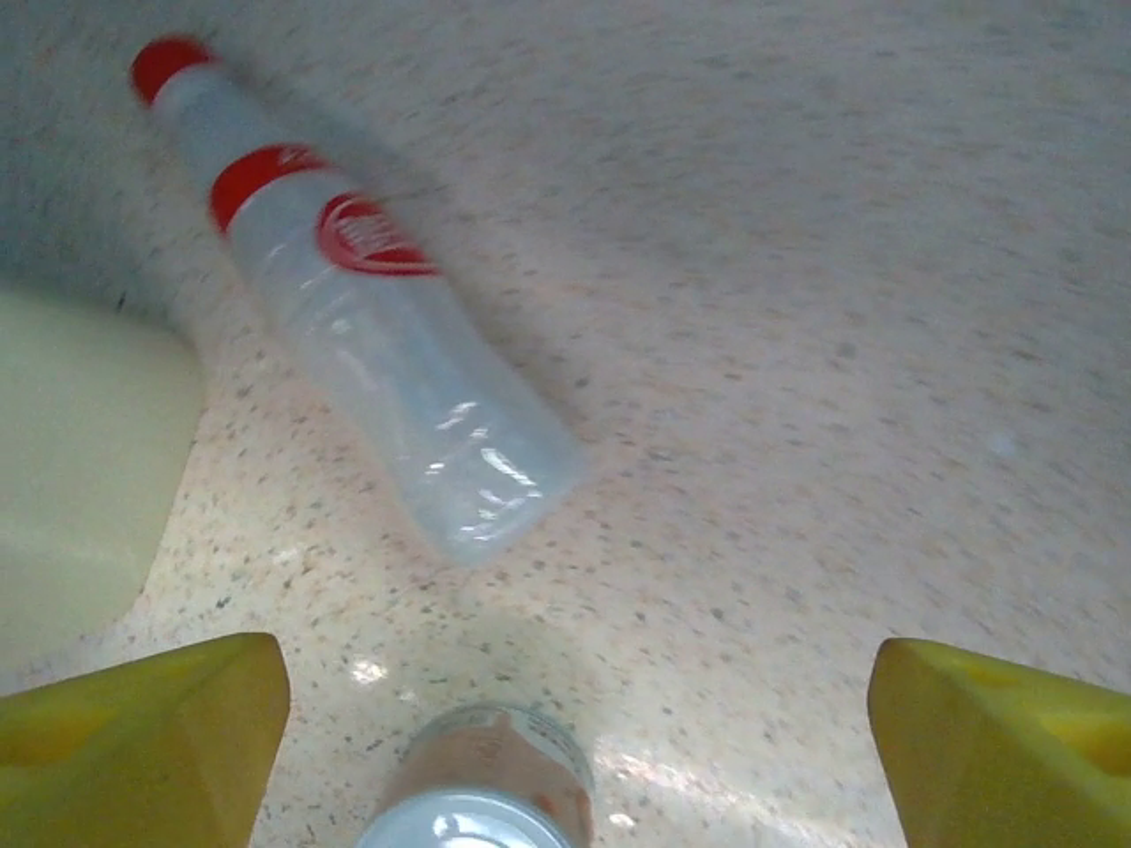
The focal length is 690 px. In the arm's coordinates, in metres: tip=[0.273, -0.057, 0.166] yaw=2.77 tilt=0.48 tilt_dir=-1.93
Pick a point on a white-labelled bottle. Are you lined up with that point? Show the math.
White-labelled bottle: pixel (481, 458)
Going straight down, the gripper lands at: (579, 522)
Error right in the image ~ -0.028 m
Error up in the image ~ 0.026 m
Image right, in the arm's axes = (cos(yaw), sin(yaw)) = (cos(2.77), sin(2.77)) = (-0.932, 0.363)
Image up, in the arm's axes = (-sin(yaw), cos(yaw)) = (-0.363, -0.932)
Move = error right * image right + error up * image up = -0.028 * (-0.932, 0.363) + 0.026 * (-0.363, -0.932) = (0.017, -0.034) m
Target = tip + move = (0.273, -0.057) + (0.017, -0.034) = (0.290, -0.091) m
Length of the move = sqrt(0.017**2 + (-0.034)**2) = 0.038 m
Lined up (within 0.02 m)? 0.038 >= 0.02, so no
